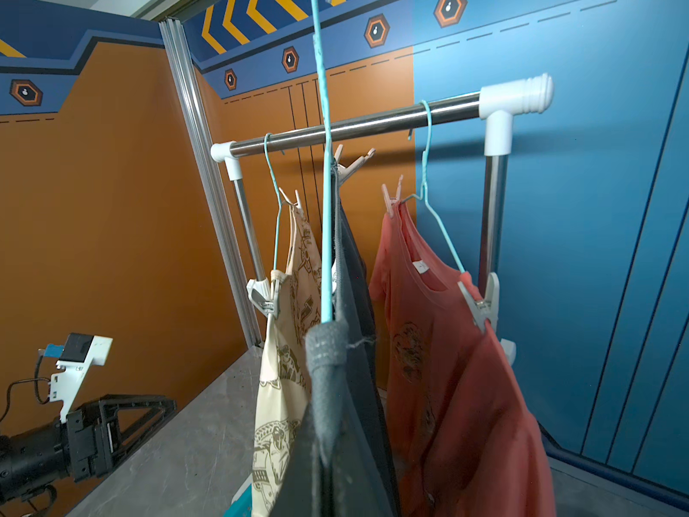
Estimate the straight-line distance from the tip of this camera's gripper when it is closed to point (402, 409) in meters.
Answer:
0.516

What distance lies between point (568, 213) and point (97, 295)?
3.163ft

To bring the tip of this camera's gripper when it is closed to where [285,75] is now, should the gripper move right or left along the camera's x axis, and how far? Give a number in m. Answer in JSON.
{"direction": "left", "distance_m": 0.127}

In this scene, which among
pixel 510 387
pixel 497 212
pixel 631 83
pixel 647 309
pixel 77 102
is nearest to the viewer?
pixel 510 387

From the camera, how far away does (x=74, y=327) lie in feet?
2.027

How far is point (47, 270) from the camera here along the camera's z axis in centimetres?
56.9

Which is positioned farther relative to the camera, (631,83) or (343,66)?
(343,66)

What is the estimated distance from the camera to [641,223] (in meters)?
0.447

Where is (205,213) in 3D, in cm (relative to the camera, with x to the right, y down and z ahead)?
(-43.4, -12.9, 86.8)

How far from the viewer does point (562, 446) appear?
641 millimetres

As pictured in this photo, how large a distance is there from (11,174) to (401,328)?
76.7 cm

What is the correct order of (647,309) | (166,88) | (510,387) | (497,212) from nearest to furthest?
(510,387), (497,212), (647,309), (166,88)

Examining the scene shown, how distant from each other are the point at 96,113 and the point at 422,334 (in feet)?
2.620

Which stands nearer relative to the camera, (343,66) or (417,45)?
(417,45)

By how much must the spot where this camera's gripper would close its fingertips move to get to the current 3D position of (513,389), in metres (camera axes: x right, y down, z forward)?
(0.127, 0.039, 0.124)

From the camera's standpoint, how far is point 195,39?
713 mm

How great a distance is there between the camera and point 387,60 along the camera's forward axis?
0.519 m

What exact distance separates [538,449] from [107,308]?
33.33 inches

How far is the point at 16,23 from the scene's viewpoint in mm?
489

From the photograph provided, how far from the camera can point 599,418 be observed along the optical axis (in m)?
0.580

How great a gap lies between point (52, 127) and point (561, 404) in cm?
114.8

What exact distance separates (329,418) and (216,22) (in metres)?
0.867

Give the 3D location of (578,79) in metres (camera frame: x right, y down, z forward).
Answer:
(0.320, -0.231, 0.416)

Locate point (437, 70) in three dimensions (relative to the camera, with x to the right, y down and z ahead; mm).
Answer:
(153, -293, 488)

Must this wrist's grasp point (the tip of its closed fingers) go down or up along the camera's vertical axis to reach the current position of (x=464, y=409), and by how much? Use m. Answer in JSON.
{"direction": "down", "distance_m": 0.088}

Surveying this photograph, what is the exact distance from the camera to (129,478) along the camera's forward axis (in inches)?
26.29

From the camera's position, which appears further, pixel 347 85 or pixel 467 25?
pixel 347 85
